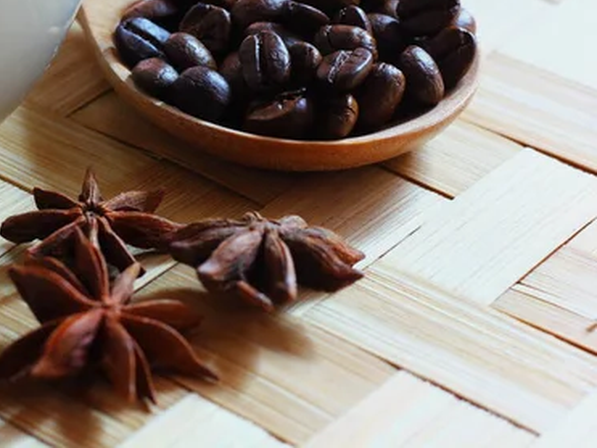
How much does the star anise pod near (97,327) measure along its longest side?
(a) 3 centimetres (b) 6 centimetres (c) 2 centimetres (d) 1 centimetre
a
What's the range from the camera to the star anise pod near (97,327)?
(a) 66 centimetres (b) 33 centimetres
b
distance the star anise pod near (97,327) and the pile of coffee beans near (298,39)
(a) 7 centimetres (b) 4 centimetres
a
